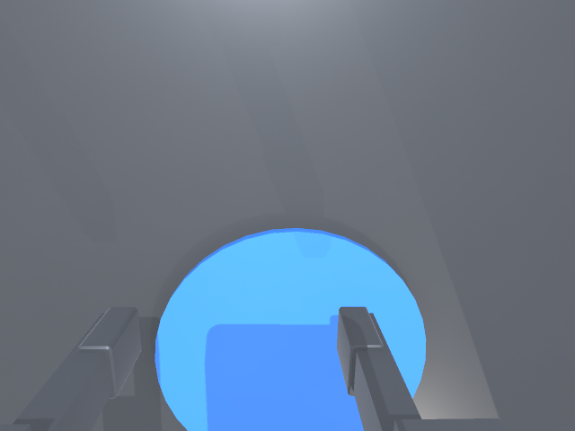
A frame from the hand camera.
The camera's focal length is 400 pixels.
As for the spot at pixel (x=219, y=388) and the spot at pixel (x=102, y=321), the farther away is the spot at pixel (x=219, y=388).
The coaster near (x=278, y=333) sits 13.7 cm from the camera.
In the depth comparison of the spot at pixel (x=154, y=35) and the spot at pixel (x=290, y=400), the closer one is the spot at pixel (x=154, y=35).
